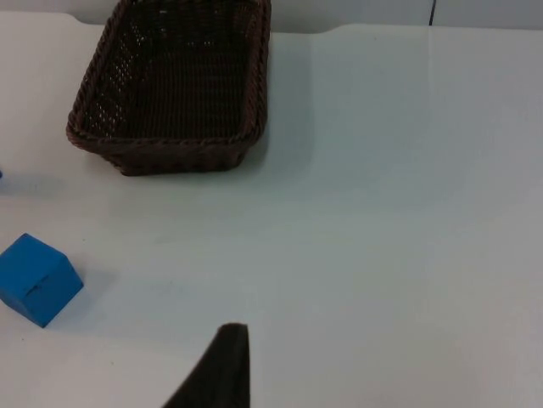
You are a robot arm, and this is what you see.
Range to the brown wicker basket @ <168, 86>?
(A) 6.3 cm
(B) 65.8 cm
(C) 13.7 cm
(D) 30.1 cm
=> (B) 65.8 cm
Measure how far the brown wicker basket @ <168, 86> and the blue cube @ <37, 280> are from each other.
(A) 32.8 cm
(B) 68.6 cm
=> (A) 32.8 cm
